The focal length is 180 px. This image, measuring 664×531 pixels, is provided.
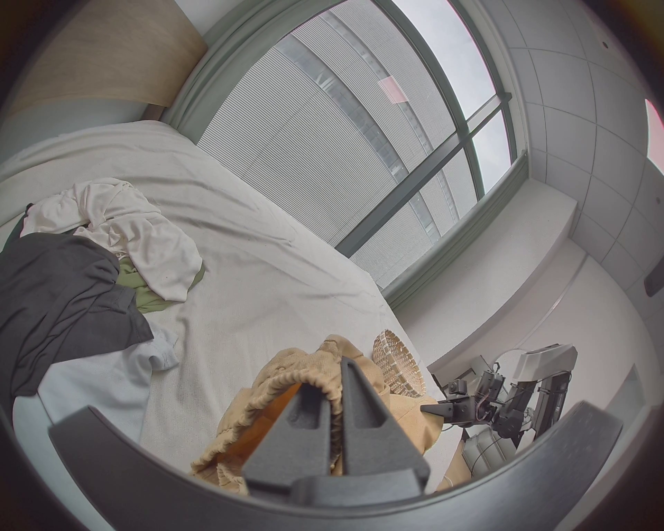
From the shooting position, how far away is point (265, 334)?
13.61 inches

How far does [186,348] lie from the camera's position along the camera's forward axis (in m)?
0.205

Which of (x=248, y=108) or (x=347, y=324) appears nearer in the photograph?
(x=347, y=324)

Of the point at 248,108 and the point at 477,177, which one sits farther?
the point at 477,177

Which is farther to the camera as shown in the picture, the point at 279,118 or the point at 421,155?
the point at 421,155

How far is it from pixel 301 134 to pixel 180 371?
1.254 metres

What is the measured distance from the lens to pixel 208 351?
0.229 meters

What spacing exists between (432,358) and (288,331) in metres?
1.882

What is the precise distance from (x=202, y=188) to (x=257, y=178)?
0.603 meters

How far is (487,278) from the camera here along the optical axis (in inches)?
60.97

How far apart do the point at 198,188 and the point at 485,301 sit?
7.759 feet

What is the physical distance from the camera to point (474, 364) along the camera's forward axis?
1.543 meters

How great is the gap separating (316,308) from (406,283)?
1.522m

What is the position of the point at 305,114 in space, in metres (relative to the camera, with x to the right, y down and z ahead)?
(-0.160, -0.932, 0.902)

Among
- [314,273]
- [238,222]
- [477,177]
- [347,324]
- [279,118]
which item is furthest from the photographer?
[477,177]

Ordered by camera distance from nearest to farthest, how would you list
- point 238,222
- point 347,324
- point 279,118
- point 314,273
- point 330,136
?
1. point 238,222
2. point 347,324
3. point 314,273
4. point 279,118
5. point 330,136

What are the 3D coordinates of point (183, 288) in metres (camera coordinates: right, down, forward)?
(-0.262, 0.042, 0.261)

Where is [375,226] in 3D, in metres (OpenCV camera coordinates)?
(0.366, -0.320, 1.439)

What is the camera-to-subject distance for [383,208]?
1.434 meters

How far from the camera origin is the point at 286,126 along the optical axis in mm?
912

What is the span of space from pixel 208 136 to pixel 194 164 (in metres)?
0.425

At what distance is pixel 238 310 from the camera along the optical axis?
0.337 meters

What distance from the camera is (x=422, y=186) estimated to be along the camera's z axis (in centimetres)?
132.3
